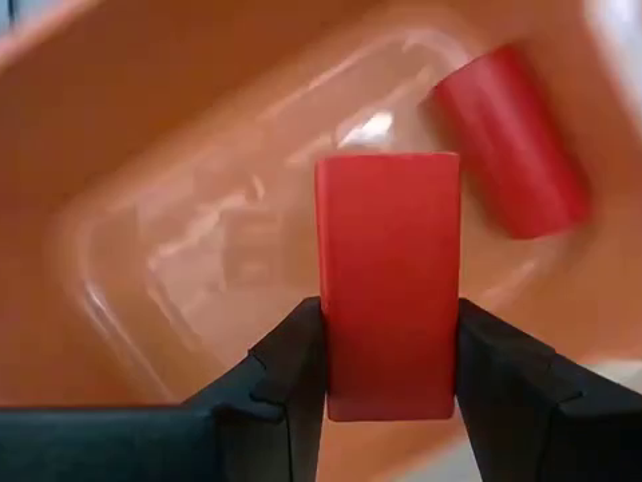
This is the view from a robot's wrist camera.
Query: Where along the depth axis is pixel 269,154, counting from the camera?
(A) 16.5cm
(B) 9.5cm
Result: A
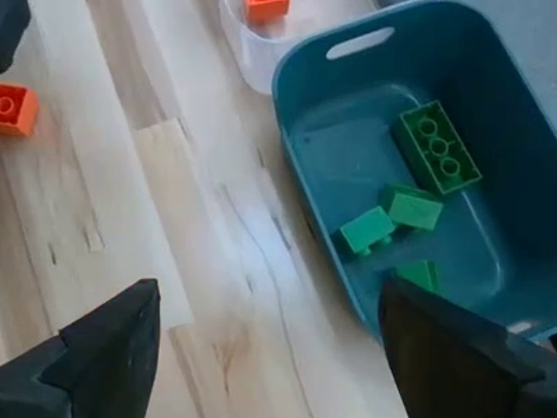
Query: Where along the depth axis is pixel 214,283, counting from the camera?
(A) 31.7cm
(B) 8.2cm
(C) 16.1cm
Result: A
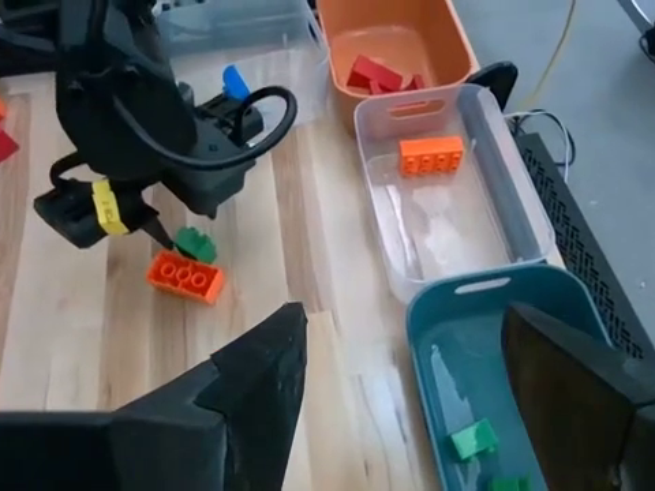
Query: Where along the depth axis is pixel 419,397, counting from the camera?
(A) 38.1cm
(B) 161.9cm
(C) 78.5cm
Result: A
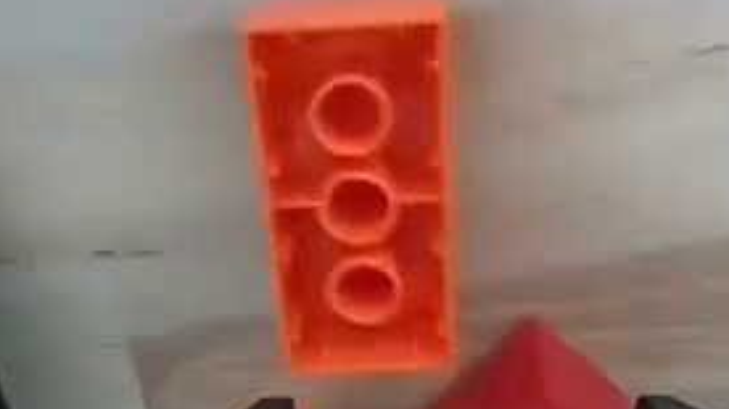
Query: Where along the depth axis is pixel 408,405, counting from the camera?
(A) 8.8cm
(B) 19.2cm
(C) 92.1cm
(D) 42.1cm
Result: B
